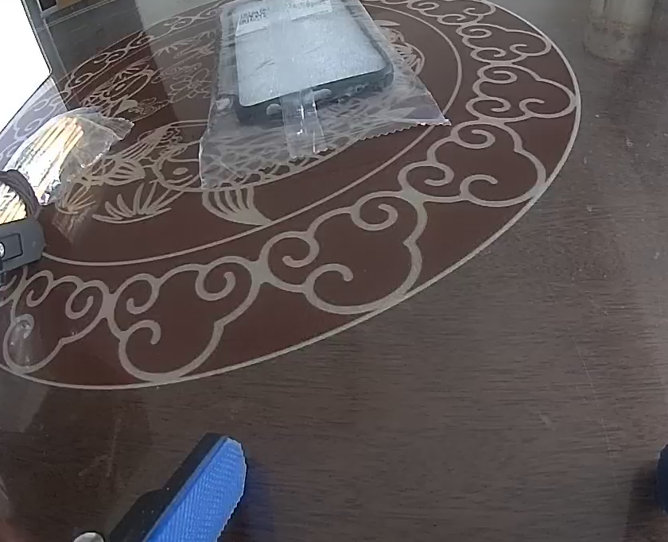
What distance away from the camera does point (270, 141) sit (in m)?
0.21

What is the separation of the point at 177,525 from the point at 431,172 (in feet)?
0.48

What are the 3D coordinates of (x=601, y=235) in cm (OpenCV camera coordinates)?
(9.0, -1.3, 14.8)

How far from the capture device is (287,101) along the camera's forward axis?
0.23 metres

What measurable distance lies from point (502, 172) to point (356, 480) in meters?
0.12

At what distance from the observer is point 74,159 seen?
23.5cm

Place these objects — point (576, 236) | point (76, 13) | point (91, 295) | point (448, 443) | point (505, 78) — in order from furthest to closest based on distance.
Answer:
point (76, 13) → point (505, 78) → point (91, 295) → point (576, 236) → point (448, 443)

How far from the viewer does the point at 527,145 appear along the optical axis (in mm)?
183

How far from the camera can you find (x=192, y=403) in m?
0.14

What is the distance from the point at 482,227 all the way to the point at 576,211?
3.6 cm

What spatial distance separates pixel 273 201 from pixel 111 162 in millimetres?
109

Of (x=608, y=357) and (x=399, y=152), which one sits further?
(x=399, y=152)

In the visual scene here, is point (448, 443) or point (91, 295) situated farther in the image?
point (91, 295)

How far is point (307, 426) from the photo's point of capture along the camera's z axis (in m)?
0.13

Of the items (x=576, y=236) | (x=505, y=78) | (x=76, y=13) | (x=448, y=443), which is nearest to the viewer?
(x=448, y=443)

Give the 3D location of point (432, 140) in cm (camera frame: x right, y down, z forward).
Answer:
(3.9, -5.4, 19.4)

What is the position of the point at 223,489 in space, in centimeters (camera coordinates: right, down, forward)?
(-2.9, 5.2, 10.9)

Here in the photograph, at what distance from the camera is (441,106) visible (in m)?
0.21

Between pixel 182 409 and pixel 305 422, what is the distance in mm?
40

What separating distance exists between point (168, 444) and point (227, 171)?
4.60 inches

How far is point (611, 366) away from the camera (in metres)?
0.12

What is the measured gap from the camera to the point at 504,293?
0.14m

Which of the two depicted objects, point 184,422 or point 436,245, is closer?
point 184,422
